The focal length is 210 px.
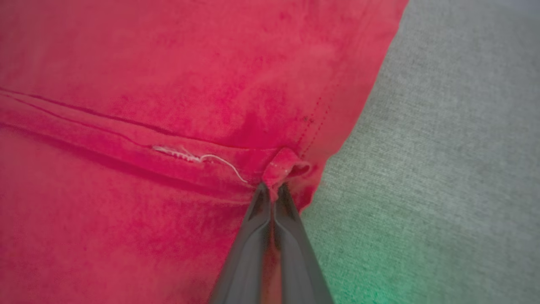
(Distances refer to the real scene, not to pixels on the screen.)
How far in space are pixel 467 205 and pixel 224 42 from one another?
0.148m

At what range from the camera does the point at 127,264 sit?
8.7 cm

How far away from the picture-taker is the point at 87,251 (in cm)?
8.8

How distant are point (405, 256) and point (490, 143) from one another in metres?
0.075

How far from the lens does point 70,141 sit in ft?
0.330

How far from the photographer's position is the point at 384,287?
86 mm

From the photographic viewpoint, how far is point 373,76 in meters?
0.108

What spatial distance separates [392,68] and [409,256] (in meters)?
0.095

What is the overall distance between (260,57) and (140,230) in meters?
0.102

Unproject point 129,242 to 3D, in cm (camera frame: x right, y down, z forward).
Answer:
(-6.1, 3.9, 8.9)

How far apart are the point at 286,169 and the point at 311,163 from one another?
0.014 metres

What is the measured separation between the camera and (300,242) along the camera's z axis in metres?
0.065

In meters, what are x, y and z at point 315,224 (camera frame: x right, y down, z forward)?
(0.021, 0.032, 0.092)

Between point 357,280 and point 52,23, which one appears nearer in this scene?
point 357,280

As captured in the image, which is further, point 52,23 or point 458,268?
point 52,23

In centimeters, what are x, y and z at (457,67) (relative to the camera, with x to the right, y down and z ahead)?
(10.8, -4.9, 11.4)

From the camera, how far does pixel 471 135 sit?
10.3cm

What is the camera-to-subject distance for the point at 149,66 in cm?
11.0

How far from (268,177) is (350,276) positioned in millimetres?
55

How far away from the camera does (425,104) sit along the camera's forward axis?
4.21 inches
